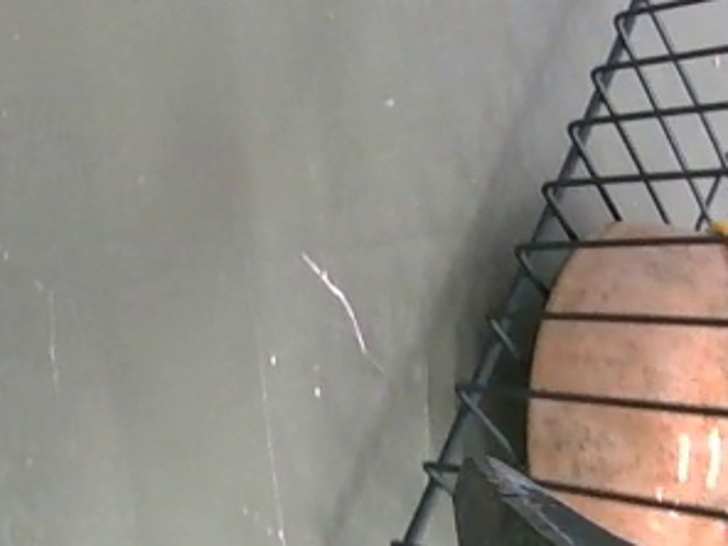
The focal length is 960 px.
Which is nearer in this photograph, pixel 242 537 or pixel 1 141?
pixel 1 141

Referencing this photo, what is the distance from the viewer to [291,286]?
0.273 meters

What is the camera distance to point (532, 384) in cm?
31.6

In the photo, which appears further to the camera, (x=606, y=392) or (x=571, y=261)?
(x=571, y=261)

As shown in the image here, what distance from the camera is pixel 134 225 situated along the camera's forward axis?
0.229 meters

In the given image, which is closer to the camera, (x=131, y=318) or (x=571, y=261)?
(x=131, y=318)

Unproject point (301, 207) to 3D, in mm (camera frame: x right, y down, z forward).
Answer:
(-18, -18, 276)

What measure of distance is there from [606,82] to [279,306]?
0.646 feet

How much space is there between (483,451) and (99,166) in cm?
17.2

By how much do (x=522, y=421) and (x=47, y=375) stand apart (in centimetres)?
17.9

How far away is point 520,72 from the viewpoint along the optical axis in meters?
0.369

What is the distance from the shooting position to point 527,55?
373 mm

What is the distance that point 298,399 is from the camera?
0.274 m

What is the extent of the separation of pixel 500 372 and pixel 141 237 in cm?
14.7

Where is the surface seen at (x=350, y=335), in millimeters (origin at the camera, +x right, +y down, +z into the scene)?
(-5, 19, 292)

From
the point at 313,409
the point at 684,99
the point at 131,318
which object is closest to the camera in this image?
the point at 131,318

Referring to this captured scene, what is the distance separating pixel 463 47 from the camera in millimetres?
341

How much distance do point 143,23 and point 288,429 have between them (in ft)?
0.380

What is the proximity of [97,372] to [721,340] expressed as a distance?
0.190 metres

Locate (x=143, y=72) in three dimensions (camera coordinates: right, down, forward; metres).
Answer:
(-0.054, -0.049, 0.233)

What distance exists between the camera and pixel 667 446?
0.300 metres

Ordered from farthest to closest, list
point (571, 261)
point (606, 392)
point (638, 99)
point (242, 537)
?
point (638, 99) → point (571, 261) → point (606, 392) → point (242, 537)

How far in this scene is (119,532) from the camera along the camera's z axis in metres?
0.224
